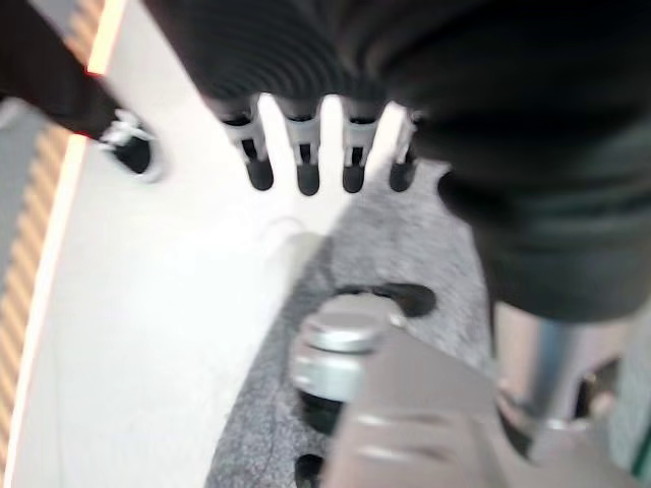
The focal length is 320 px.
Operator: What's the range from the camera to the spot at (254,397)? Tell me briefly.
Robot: Around 25.8 in.
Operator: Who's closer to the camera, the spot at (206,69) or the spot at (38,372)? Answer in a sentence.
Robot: It's the spot at (206,69).
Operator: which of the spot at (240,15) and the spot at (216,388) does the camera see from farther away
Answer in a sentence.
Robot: The spot at (216,388) is farther.
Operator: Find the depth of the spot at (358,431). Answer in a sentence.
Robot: The spot at (358,431) sits about 5.3 in away.
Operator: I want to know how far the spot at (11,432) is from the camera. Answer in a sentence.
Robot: It's 28.1 in away.
